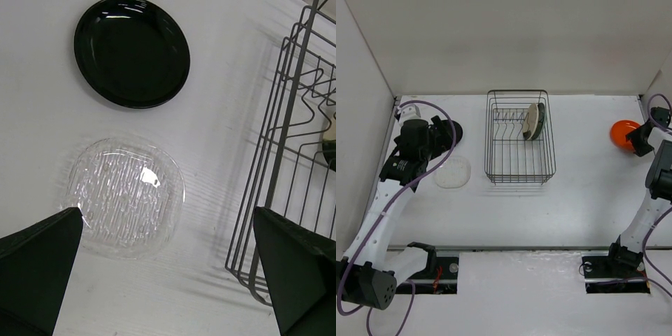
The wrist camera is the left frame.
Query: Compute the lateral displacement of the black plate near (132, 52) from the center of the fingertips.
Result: Left by 51 mm
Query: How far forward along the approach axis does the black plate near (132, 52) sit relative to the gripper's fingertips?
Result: ~286 mm
